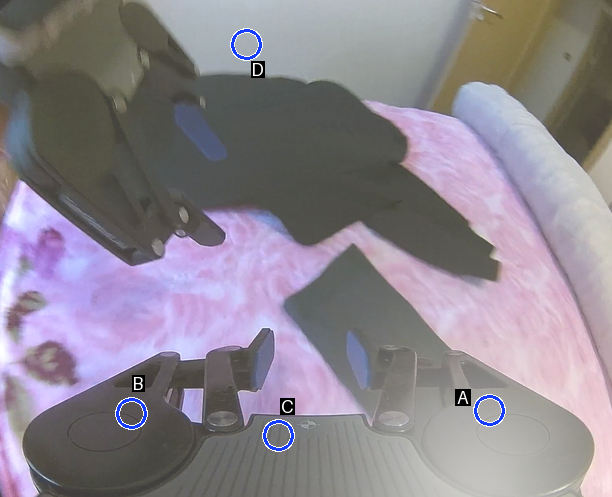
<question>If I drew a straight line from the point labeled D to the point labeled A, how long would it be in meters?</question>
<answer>I'd say 1.213m.</answer>
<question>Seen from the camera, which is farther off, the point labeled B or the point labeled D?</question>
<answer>The point labeled D.</answer>
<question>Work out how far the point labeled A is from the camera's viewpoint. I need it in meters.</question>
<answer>Its depth is about 0.047m.</answer>
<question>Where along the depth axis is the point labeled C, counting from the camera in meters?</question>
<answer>About 0.047m from the camera.</answer>
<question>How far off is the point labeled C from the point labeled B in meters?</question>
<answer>About 0.032m, straight-line.</answer>
